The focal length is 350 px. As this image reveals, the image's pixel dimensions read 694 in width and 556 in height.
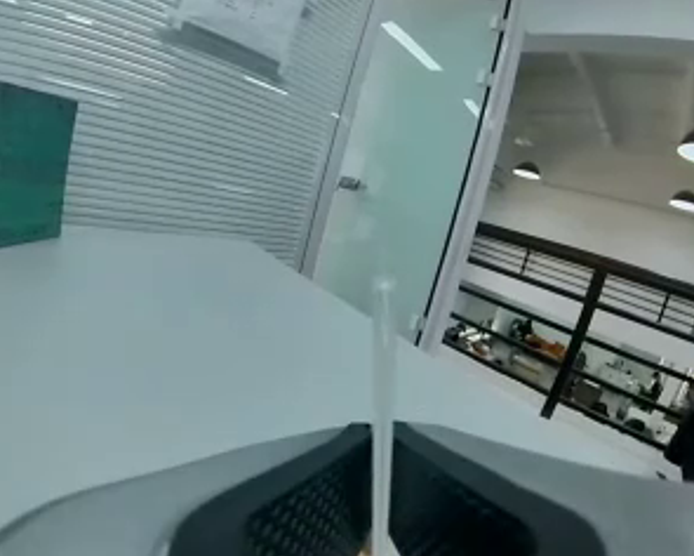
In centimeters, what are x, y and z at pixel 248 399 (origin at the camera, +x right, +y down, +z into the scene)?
(-9.5, 11.6, 33.2)

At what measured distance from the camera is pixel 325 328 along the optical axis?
536mm

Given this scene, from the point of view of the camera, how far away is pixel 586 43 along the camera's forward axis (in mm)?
1474

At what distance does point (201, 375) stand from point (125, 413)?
0.089 metres

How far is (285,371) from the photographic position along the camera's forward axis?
0.397m

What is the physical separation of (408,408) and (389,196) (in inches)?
62.05

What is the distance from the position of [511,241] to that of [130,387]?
6.680 ft

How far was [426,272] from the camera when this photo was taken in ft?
6.683

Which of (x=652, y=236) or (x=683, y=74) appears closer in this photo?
(x=683, y=74)

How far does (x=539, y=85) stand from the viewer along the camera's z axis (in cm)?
425.1

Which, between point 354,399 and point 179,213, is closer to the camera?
point 354,399

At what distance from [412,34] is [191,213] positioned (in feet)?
4.504

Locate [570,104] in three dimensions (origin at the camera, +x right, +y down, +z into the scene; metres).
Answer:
(3.388, -2.625, 4.412)

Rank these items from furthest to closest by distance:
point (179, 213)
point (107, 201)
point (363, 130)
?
point (363, 130)
point (179, 213)
point (107, 201)

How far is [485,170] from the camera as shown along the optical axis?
72.36 inches

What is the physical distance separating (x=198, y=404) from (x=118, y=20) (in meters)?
0.834

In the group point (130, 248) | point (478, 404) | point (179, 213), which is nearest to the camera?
point (478, 404)

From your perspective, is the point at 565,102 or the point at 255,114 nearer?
the point at 255,114

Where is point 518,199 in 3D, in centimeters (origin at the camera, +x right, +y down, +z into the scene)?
(297.9, -135.6, 563.1)

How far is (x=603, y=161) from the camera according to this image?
4.676 m

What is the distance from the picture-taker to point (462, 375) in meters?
0.487

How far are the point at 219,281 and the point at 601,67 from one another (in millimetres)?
4987

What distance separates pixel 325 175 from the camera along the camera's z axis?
113.0cm
